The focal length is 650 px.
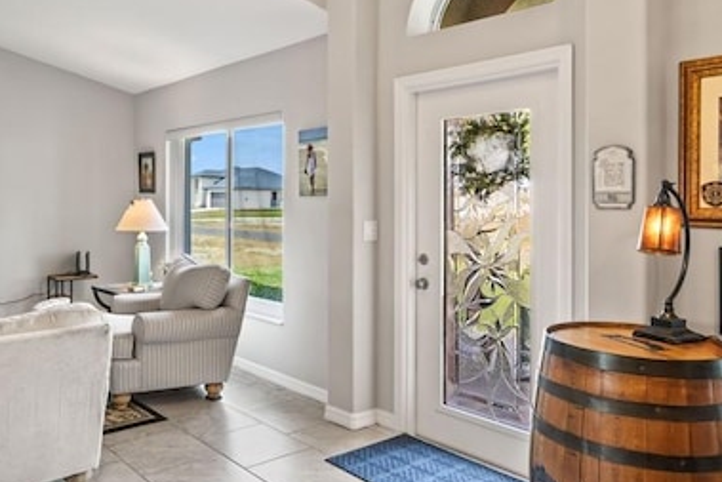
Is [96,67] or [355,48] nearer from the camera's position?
[355,48]

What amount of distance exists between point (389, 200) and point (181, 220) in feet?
9.02

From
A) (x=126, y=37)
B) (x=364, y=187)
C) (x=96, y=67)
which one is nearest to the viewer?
(x=364, y=187)

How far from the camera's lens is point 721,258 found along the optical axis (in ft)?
8.41

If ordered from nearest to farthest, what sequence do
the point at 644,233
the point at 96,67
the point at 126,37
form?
the point at 644,233, the point at 126,37, the point at 96,67

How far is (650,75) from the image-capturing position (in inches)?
101

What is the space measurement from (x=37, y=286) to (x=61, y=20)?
2.46 metres

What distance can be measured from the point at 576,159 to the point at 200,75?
3.35m

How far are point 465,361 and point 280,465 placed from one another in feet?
3.52

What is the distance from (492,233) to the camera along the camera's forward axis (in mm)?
3317

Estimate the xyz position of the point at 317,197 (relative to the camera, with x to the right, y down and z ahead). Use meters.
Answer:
(-0.30, -0.29, 4.21)

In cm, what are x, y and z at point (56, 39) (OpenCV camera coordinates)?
(-244, -162, 486)

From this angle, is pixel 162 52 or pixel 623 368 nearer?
pixel 623 368

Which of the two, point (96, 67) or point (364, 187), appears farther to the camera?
point (96, 67)

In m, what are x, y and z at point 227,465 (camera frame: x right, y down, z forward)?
(-0.65, 1.09, 3.12)

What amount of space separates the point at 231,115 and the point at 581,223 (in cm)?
291

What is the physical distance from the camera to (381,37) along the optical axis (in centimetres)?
367

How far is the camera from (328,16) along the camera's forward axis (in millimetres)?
3759

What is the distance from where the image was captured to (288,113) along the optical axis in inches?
174

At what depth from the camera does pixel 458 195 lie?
3438 millimetres

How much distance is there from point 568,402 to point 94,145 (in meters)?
5.18

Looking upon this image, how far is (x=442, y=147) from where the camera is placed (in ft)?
11.4

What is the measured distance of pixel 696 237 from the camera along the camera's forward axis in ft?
8.62
